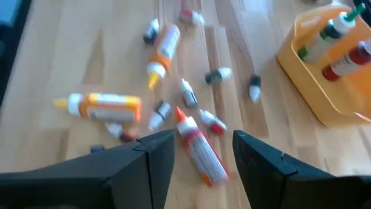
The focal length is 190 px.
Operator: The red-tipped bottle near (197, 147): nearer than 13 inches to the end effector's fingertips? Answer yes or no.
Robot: Yes.
